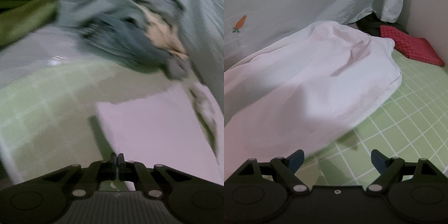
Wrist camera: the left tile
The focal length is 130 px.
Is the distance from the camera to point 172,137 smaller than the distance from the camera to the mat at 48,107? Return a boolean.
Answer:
false
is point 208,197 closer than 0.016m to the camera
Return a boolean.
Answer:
false
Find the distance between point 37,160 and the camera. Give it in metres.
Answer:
Roughly 0.148m from the viewpoint.
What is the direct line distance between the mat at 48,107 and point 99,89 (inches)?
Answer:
About 3.7in, straight-line.
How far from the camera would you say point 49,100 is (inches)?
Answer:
7.5in or so.
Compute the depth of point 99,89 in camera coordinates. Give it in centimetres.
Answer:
Maybe 23.1cm.
